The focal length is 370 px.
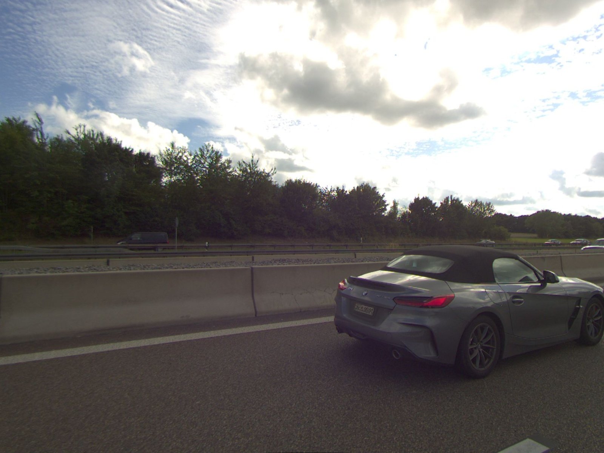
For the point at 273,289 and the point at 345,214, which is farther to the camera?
the point at 345,214

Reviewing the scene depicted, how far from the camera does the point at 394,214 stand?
67.7 metres

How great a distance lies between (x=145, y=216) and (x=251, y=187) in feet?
47.2

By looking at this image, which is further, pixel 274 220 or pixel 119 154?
pixel 274 220

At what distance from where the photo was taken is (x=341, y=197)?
60493 millimetres

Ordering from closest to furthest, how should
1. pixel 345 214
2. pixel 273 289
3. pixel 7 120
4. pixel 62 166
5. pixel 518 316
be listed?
1. pixel 273 289
2. pixel 518 316
3. pixel 62 166
4. pixel 7 120
5. pixel 345 214

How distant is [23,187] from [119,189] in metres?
9.76

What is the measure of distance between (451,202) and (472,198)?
28.6 feet

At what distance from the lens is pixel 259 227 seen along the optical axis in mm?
52084

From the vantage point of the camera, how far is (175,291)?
19.7 feet

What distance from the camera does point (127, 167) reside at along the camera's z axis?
44587mm

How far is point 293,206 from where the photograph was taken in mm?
55236

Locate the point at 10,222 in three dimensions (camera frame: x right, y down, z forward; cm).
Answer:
(-3019, -40, 3925)

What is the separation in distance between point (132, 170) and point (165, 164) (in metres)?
3.91

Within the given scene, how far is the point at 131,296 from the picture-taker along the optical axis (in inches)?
223

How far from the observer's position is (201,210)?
4739 cm

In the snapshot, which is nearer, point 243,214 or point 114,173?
point 114,173

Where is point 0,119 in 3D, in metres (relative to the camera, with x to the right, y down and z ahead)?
(-35.77, -12.22, 45.08)

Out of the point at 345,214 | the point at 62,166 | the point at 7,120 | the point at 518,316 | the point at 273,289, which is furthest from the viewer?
the point at 345,214

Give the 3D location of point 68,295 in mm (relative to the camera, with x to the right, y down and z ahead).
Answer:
(-3276, 937, 5299)

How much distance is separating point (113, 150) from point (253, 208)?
18.6 meters

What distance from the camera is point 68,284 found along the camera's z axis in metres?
5.30

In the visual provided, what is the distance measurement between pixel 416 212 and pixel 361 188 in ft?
40.0
